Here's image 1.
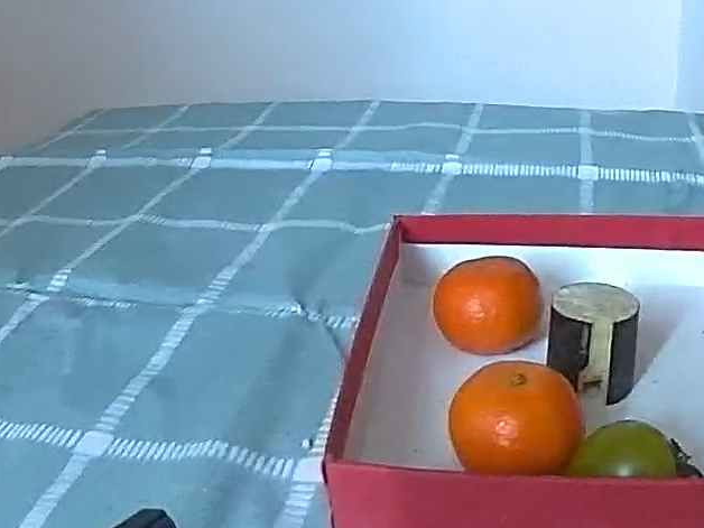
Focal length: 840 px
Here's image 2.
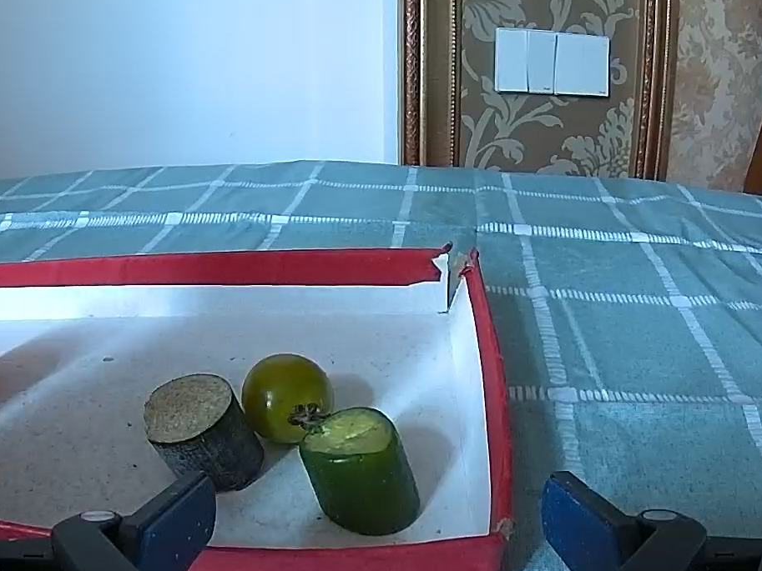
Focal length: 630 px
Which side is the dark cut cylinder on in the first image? Right
